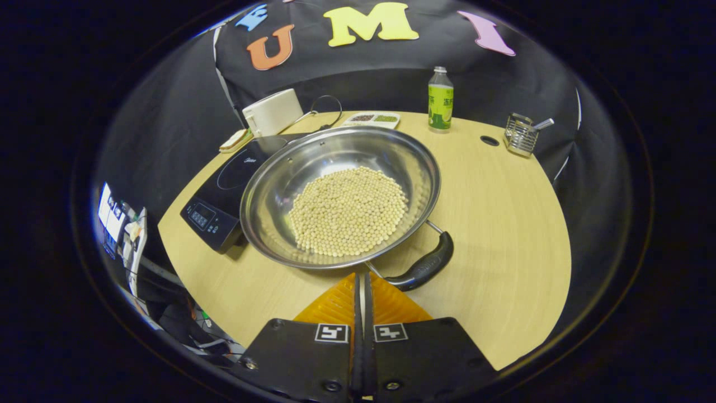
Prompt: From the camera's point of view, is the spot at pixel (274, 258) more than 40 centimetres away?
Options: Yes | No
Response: No

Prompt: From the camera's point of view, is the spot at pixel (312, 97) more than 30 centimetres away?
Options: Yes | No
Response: Yes

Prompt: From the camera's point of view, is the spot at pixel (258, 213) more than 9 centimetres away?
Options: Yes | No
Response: Yes

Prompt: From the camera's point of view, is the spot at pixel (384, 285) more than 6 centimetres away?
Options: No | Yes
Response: Yes

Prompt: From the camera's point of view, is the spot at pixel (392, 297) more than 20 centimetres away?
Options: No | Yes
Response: No

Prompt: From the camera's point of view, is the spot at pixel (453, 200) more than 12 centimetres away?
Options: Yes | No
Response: Yes

